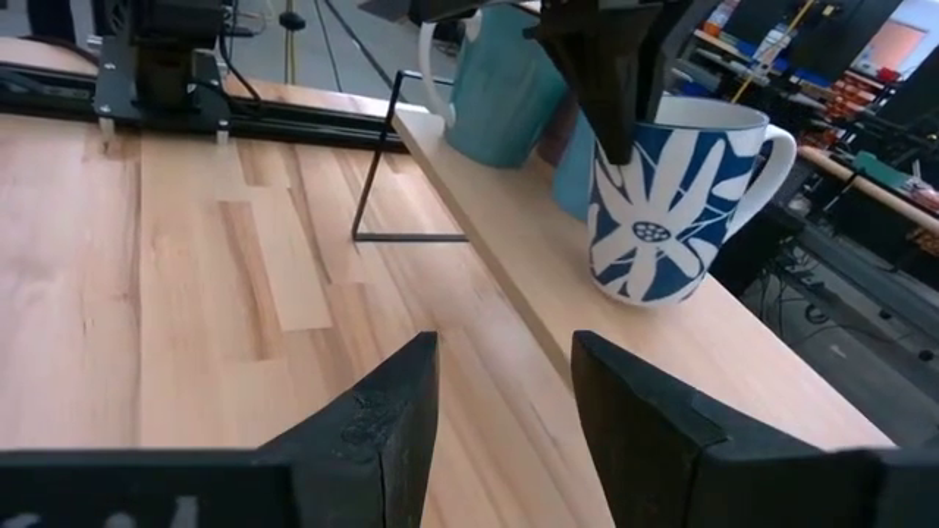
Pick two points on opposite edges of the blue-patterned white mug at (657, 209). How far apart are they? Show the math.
Actual size ≈ 13.0 cm
Endpoints: (596, 283), (742, 107)
Size in pixels = √((742 − 596)² + (283 − 107)²) = 229 px
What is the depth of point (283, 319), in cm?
38.5
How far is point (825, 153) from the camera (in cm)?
207.9
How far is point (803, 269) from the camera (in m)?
2.351
